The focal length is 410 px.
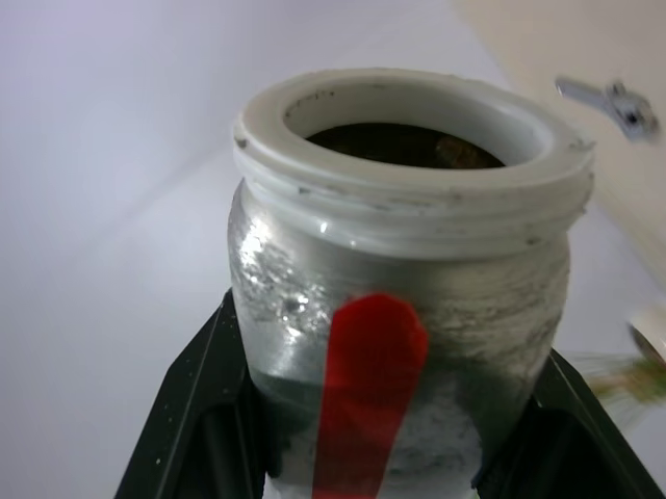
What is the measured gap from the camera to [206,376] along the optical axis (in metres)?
0.060

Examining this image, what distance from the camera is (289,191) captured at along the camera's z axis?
2.03 inches

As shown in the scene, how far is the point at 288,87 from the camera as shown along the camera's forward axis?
0.198 feet

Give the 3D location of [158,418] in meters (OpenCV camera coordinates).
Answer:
(-0.024, 0.023, 0.056)

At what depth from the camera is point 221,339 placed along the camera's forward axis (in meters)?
0.066

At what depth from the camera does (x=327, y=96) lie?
0.204 feet

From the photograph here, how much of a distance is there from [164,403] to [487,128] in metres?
0.063

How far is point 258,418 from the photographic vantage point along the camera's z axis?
0.064m

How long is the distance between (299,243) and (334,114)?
2.4 cm

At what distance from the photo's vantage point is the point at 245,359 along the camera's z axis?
63 mm

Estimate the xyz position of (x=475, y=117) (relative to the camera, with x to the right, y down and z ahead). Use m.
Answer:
(0.022, -0.020, 0.063)

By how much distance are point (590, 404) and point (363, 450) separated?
1.40 inches

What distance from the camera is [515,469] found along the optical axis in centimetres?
6.5

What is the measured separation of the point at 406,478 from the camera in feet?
0.200

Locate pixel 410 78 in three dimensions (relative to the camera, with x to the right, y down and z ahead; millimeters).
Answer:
(12, -26, 61)
